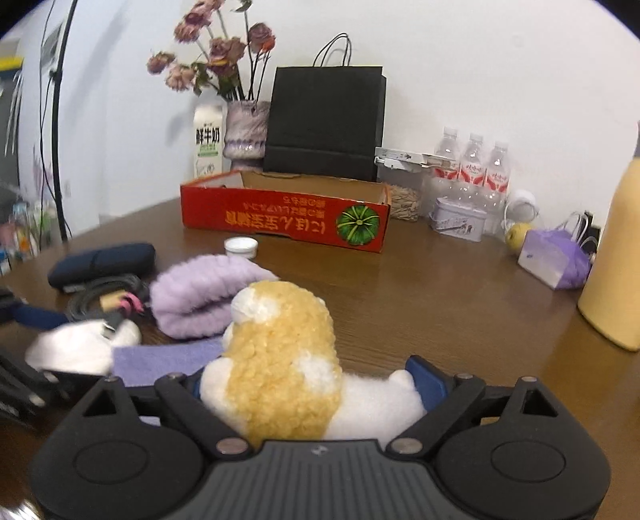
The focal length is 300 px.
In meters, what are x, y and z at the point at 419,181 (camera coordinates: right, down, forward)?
(0.202, -0.221, 0.559)

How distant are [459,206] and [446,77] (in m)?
0.324

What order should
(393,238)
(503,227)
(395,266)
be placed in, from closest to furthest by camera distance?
(395,266)
(393,238)
(503,227)

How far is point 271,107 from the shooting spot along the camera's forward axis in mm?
579

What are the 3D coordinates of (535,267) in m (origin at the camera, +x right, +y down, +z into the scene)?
(0.361, -0.038, 0.404)

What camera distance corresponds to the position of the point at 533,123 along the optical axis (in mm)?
480

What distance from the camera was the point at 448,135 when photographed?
550 millimetres

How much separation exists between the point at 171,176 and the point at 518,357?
3.452ft

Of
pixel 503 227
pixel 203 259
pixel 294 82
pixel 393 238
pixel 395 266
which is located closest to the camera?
pixel 203 259

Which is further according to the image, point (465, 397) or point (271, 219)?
point (271, 219)

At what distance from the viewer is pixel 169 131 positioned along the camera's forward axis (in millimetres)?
802

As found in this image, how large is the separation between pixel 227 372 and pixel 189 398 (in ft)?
0.062

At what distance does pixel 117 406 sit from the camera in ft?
0.212

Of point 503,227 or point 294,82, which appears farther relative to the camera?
point 503,227

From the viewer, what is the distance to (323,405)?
9.0 cm

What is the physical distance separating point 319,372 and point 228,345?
4.2 centimetres

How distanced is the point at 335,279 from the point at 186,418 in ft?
0.901

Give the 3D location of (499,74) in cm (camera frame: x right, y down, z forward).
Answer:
(41.2, -49.6, 45.8)

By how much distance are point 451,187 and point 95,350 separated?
2.199ft

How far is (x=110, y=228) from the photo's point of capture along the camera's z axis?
44.4cm

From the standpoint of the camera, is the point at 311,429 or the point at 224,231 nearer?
the point at 311,429

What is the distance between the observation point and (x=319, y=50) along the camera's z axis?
22.41 inches

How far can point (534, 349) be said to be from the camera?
0.779 ft
